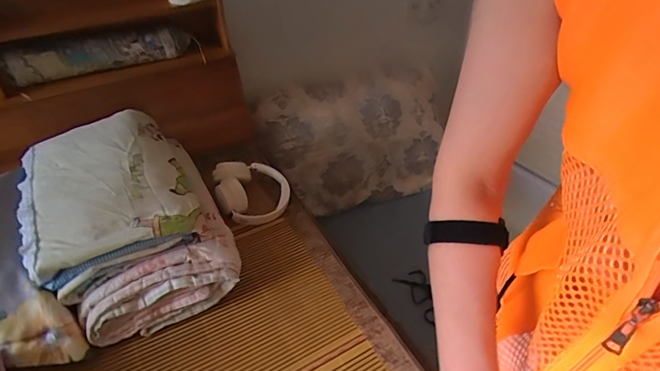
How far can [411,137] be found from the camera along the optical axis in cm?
140.7

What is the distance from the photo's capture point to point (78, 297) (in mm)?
646

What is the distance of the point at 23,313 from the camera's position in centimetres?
60.4

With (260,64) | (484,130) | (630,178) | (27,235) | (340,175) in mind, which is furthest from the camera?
(340,175)

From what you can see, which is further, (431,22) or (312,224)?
(431,22)

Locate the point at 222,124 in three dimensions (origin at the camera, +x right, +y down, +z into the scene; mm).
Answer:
(-297, -168, 1090)

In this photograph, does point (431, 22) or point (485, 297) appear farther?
point (431, 22)

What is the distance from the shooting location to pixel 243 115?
44.18 inches

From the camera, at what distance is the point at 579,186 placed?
0.965ft

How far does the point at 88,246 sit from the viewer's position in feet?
2.062

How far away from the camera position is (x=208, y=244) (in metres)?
0.712

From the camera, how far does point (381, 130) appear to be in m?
1.328

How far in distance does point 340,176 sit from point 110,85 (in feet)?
2.290

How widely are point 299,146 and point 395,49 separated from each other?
50.2 cm

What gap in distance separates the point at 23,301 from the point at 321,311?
47.8 centimetres

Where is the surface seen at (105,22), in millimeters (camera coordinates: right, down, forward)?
(-473, -344, 832)

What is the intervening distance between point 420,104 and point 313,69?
1.458ft

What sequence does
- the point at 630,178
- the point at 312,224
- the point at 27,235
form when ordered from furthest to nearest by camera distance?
1. the point at 312,224
2. the point at 27,235
3. the point at 630,178

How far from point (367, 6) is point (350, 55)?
0.504 ft

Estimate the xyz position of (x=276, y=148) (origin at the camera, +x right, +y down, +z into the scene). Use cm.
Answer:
(-16.3, -11.2, 120.1)

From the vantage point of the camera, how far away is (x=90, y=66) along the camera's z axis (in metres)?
0.853

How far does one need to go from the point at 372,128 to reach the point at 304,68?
29.5 centimetres

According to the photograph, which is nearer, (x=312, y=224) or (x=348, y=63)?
(x=312, y=224)
